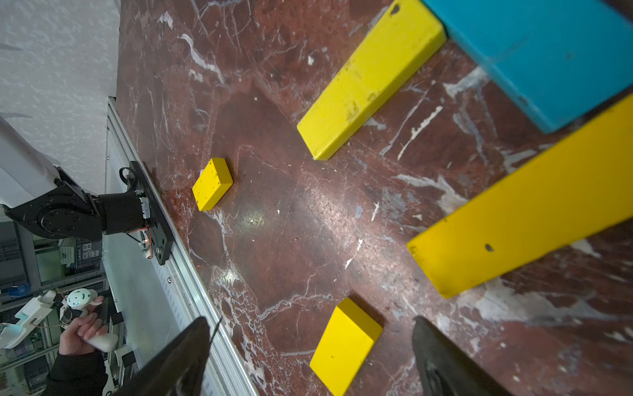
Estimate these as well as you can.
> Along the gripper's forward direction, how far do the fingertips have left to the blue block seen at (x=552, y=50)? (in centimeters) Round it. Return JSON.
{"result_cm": 3}
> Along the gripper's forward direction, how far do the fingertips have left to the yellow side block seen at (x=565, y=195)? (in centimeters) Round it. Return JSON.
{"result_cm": 1}
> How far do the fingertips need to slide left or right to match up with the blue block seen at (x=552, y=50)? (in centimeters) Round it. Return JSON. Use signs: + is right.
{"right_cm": 9}
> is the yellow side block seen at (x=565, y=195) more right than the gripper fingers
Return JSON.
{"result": true}
